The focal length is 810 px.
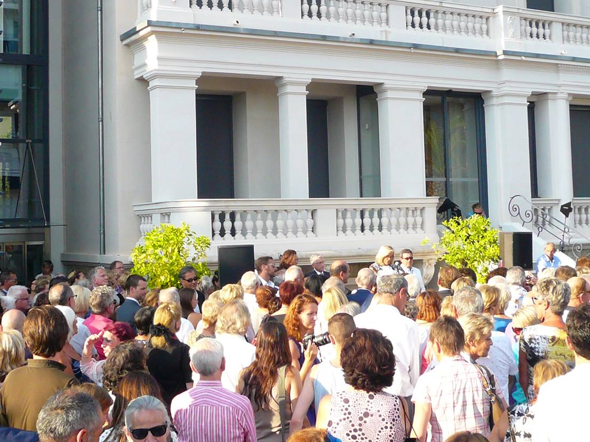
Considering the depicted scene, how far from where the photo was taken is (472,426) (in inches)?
186

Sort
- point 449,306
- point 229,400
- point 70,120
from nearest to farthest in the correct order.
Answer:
1. point 229,400
2. point 449,306
3. point 70,120

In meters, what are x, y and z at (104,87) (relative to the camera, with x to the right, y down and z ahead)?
(-3.87, -2.72, 16.35)

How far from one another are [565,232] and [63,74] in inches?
478

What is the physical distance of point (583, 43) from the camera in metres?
19.8

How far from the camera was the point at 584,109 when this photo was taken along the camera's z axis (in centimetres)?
2149

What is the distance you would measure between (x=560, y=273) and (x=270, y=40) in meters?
9.09

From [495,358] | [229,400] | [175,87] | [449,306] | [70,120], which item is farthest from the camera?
[70,120]

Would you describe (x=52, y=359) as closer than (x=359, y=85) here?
Yes

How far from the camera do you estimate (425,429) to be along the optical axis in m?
4.83

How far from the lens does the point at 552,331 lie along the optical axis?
19.5 ft

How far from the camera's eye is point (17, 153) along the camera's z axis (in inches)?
718

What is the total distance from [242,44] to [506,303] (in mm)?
9851

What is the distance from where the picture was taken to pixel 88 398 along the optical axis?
3.38 m

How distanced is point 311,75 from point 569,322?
1293 cm

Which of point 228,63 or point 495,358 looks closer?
point 495,358

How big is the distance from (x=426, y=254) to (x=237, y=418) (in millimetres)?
12436

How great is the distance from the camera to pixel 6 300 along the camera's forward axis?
8.07 m

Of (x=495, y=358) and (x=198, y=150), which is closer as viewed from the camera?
(x=495, y=358)

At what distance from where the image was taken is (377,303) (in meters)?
6.44

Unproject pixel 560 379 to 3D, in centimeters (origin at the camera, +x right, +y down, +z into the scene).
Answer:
(133, 80, 409)

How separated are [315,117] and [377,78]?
236cm

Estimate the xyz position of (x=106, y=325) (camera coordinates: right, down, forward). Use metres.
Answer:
(-1.55, 0.86, 6.59)
